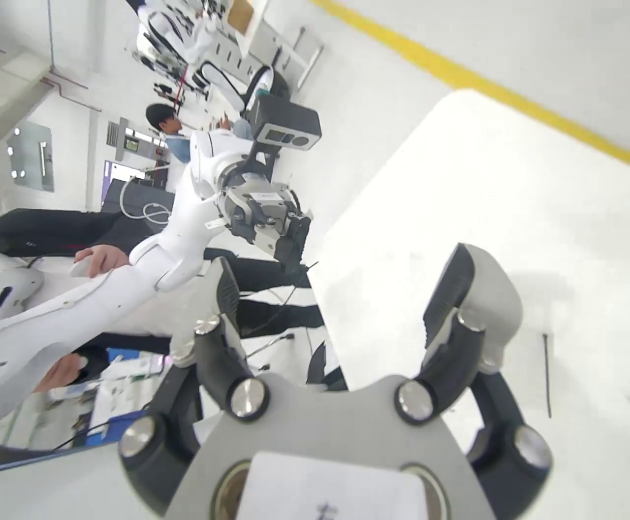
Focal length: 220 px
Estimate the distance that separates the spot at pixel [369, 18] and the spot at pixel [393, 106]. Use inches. Close to 36.4in.
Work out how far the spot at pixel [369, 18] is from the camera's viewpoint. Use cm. I'd estimate 172.9cm.
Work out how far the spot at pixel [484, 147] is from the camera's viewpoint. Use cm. 38.7cm, roughly.
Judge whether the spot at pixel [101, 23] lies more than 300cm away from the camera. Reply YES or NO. YES
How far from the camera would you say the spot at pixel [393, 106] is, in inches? Depth: 56.5in.
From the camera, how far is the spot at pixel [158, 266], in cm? 40.9cm or so.
